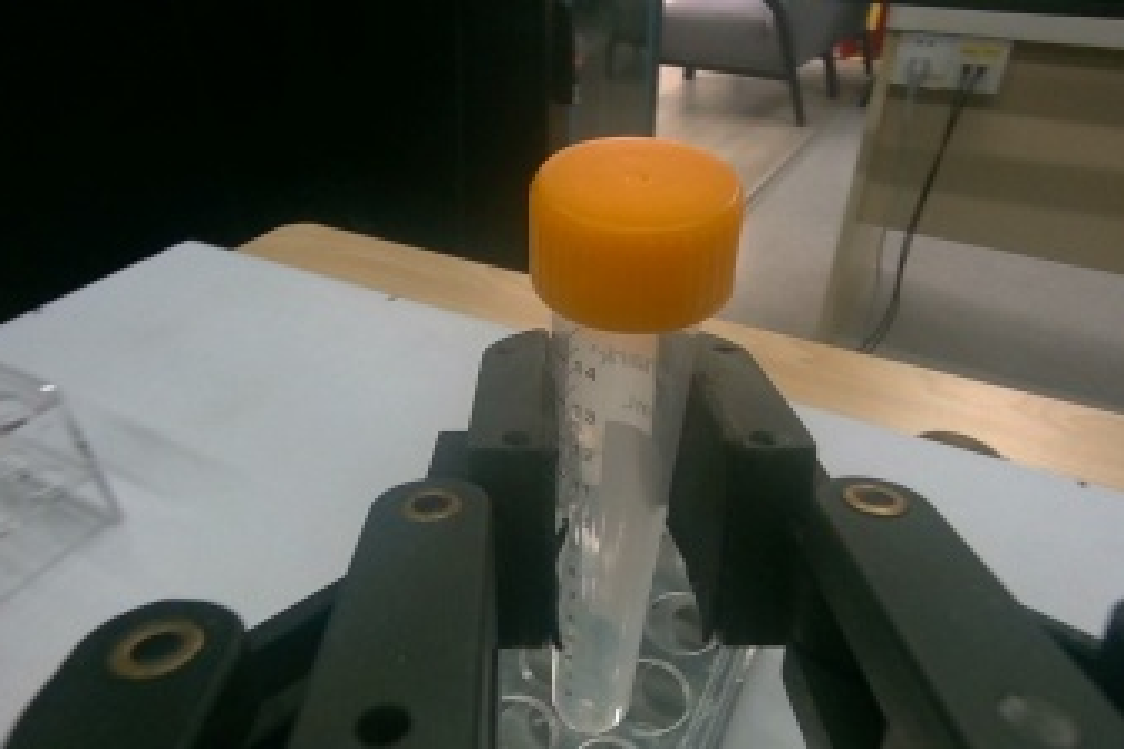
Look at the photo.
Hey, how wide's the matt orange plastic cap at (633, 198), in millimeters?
19 millimeters.
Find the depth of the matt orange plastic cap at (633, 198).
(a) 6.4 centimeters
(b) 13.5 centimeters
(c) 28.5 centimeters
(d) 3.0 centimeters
a
